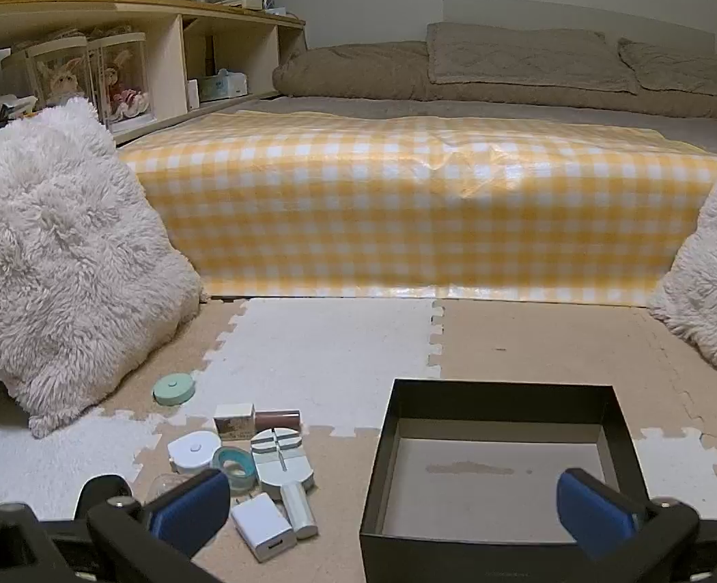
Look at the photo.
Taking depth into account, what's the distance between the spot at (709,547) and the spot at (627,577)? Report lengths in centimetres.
2.9 centimetres

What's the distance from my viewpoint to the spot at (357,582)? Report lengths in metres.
0.326 metres

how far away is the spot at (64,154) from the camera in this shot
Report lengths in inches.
21.9 inches

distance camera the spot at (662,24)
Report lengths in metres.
1.623 metres

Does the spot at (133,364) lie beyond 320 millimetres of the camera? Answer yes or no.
Yes

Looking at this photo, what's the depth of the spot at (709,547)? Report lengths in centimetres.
6.7 centimetres

